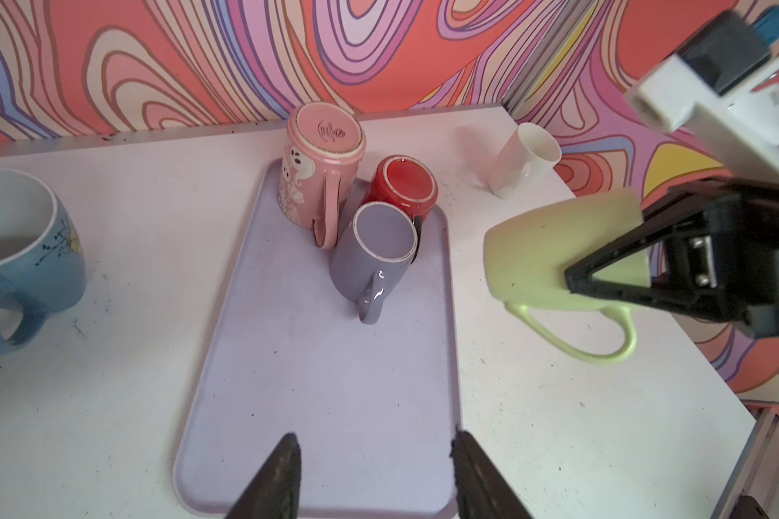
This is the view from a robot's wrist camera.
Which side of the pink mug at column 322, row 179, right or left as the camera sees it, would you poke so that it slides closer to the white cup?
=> left
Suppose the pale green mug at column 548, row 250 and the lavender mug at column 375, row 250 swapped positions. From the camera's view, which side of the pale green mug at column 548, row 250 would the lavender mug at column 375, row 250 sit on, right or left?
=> right
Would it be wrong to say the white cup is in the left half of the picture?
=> yes
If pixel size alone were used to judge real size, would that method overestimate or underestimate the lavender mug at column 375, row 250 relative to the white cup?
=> overestimate
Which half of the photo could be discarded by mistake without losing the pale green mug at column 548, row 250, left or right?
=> left
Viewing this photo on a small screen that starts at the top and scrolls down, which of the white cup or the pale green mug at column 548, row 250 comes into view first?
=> the white cup
